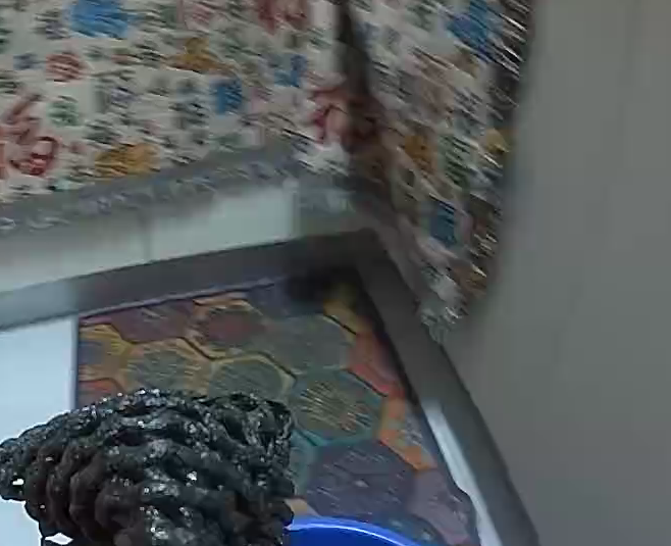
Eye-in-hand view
[request] Locate the floral cloth and estimate the distance from the camera (cm). Format: JSON
[reply] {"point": [41, 33], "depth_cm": 62}
[request] What's the camera depth reading for the point at [450, 330] (cm)? Round it. Format: JSON
[reply] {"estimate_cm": 72}
[request] Based on this photo, what's the distance between the point at [466, 289] and the point at [255, 142] (cm)? Round it. Format: JSON
[reply] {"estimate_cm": 34}
